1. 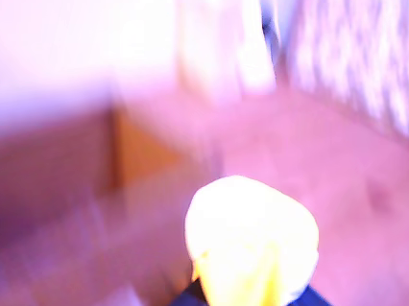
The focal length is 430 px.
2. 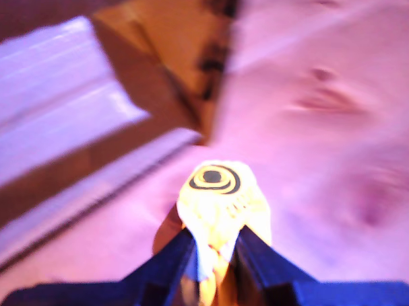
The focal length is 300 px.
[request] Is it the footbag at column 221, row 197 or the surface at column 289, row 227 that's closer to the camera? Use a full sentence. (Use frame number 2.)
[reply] Comparing the footbag at column 221, row 197 with the surface at column 289, row 227, the nearer to the camera is the footbag at column 221, row 197.
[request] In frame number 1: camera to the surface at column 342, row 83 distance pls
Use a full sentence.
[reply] In camera coordinates, the surface at column 342, row 83 has a depth of 0.717 m.
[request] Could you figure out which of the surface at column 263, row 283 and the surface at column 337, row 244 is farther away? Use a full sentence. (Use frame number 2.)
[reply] Ranking the surface at column 263, row 283 and the surface at column 337, row 244 by depth, the farther comes out as the surface at column 337, row 244.
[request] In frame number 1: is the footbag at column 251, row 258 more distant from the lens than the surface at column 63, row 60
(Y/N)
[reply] N
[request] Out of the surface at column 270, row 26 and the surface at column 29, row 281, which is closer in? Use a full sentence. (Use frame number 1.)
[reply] Between the surface at column 270, row 26 and the surface at column 29, row 281, the one closer to the camera is the surface at column 29, row 281.
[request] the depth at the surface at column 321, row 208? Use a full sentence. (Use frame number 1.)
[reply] Looking through the camera, the surface at column 321, row 208 is about 0.476 m away.
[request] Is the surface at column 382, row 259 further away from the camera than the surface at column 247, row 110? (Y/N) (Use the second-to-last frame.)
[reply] N
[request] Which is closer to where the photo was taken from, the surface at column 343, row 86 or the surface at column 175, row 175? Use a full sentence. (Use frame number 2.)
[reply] Between the surface at column 343, row 86 and the surface at column 175, row 175, the one that comes first in depth is the surface at column 175, row 175.
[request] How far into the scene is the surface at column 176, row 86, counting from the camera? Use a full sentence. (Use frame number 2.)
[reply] The camera's distance to the surface at column 176, row 86 comes out to 0.170 m.
